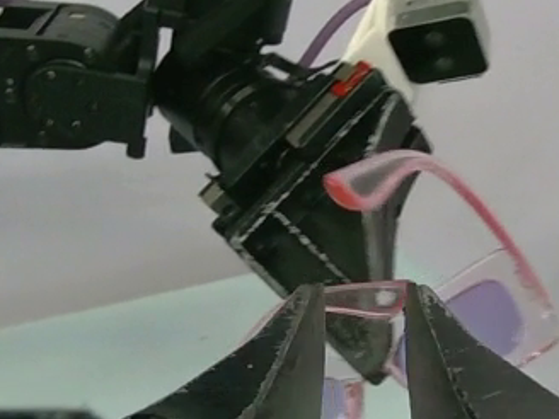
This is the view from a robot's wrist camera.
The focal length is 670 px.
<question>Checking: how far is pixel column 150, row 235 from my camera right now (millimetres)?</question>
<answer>933</answer>
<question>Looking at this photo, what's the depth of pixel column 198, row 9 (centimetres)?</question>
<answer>33.3</answer>
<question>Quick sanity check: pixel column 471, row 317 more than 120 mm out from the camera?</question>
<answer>Yep.</answer>
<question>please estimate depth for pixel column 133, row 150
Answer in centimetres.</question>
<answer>35.5</answer>
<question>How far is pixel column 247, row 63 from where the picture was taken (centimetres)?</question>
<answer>34.3</answer>
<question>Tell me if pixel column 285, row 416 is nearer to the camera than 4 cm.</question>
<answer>Nope.</answer>
